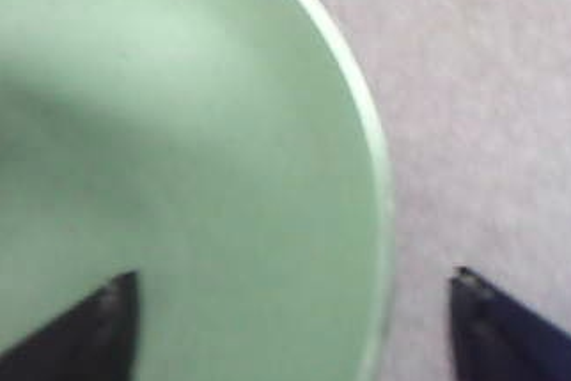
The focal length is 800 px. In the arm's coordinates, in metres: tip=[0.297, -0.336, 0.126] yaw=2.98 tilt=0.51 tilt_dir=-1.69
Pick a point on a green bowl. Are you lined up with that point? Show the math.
Green bowl: pixel (20, 75)
Going straight down, the gripper lands at: (300, 288)
Error right in the picture ≈ -0.075 m
Error up in the picture ≈ 0.056 m
Picture right, in the arm's axes = (cos(yaw), sin(yaw)) = (cos(2.98), sin(2.98)) = (-0.987, 0.161)
Picture up, in the arm's axes = (-sin(yaw), cos(yaw)) = (-0.161, -0.987)
Move = error right × picture right + error up × picture up = -0.075 × (-0.987, 0.161) + 0.056 × (-0.161, -0.987) = (0.065, -0.067) m
Target = tip + move = (0.297, -0.336) + (0.065, -0.067) = (0.362, -0.403) m
Length of the move = √(0.065² + (-0.067)²) = 0.093 m
Lined up (within 0.02 m)? 0.093 ≥ 0.02, so no
